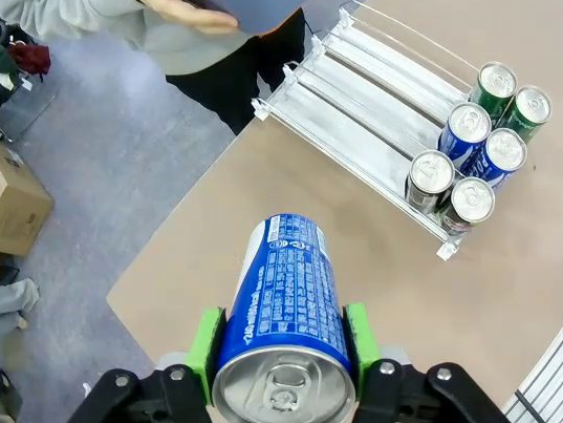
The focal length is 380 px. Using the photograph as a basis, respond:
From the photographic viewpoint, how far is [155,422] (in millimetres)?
98

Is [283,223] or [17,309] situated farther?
[17,309]

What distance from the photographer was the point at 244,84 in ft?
2.572

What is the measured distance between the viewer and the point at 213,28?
364 millimetres

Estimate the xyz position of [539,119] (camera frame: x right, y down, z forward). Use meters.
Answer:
(0.306, -0.109, 0.367)

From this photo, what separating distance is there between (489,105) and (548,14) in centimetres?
36.7

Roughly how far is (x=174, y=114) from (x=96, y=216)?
629 mm

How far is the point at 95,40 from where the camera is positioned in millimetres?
2041

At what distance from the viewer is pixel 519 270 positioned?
1.527 feet

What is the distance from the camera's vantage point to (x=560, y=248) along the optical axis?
0.454 metres

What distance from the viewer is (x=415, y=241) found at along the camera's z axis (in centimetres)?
51.2

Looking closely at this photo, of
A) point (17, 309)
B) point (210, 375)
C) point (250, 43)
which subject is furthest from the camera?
point (17, 309)

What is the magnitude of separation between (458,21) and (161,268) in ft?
2.191

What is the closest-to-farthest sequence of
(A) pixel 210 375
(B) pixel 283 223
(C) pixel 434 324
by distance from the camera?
(A) pixel 210 375 → (B) pixel 283 223 → (C) pixel 434 324

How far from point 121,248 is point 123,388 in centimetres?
170.0

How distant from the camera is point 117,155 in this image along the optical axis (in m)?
1.762

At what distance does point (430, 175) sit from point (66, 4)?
508 millimetres

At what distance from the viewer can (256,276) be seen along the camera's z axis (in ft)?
0.497

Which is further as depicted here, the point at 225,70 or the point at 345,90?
the point at 225,70

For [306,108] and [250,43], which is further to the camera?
[250,43]

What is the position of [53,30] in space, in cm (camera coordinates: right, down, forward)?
(-32.8, -25.8, 43.0)

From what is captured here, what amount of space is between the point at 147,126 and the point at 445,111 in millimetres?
1554

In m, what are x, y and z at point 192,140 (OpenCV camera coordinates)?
(-0.408, -0.326, 1.678)
